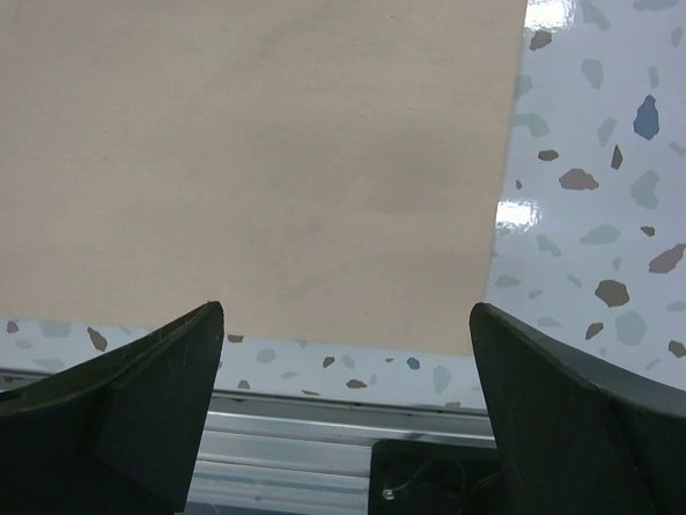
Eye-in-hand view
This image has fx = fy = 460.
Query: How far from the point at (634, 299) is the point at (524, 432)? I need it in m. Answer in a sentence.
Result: A string stretched from the point at (524, 432) to the point at (634, 299) would measure 0.209 m.
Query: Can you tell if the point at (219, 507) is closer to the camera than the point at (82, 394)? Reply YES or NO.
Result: NO
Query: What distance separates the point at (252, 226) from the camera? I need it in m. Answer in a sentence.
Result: In camera coordinates, the point at (252, 226) has a depth of 0.273 m.
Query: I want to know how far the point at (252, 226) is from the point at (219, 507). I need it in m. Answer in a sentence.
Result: Taking depth into account, the point at (252, 226) and the point at (219, 507) are 0.236 m apart.
